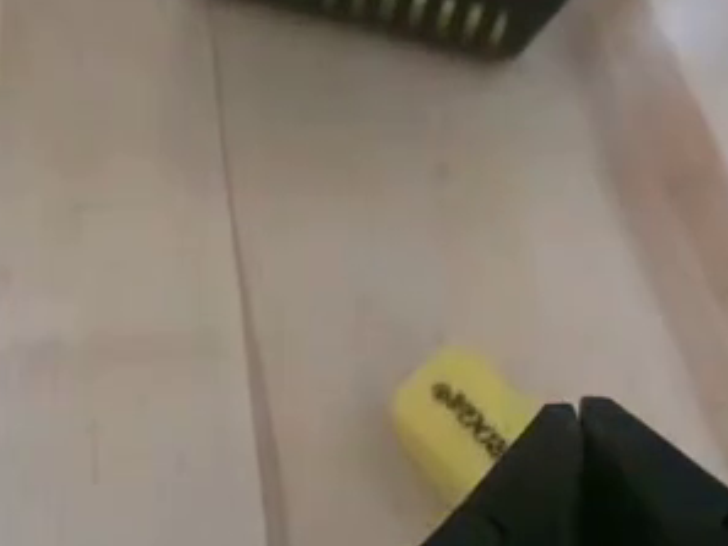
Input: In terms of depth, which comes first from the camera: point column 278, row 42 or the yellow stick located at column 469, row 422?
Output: the yellow stick located at column 469, row 422
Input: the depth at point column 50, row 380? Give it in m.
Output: 0.147 metres
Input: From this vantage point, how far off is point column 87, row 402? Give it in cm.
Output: 14.6 centimetres
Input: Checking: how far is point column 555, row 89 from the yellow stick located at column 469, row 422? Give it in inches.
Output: 4.2 inches
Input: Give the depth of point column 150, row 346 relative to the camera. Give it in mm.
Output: 153 millimetres
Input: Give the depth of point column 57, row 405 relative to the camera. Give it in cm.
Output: 14.5 centimetres
